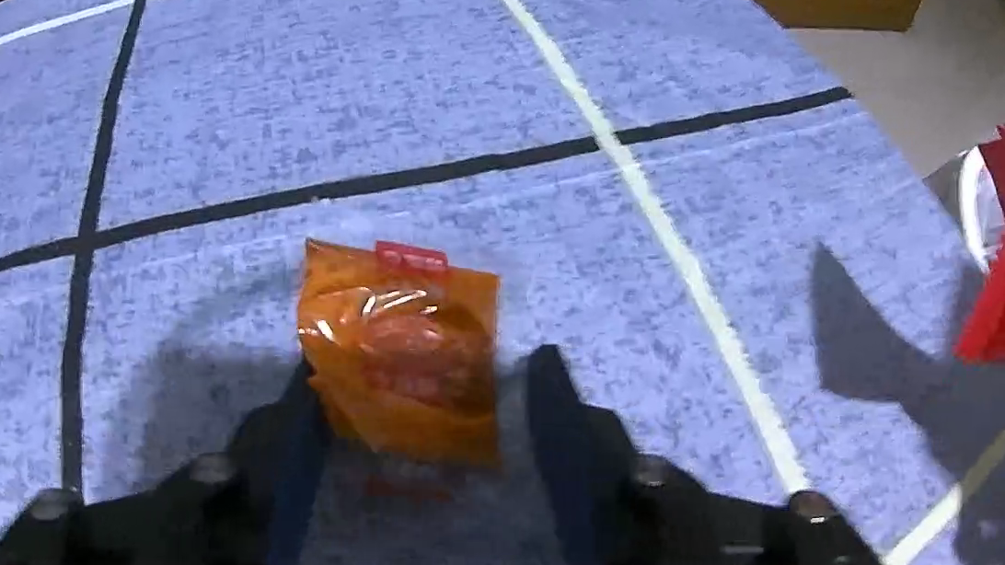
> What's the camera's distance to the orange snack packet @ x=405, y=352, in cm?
11.7
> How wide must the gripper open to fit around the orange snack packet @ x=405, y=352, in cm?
4.2
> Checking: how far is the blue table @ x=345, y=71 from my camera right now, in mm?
194
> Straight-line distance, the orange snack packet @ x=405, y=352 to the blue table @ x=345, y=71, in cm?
11.3
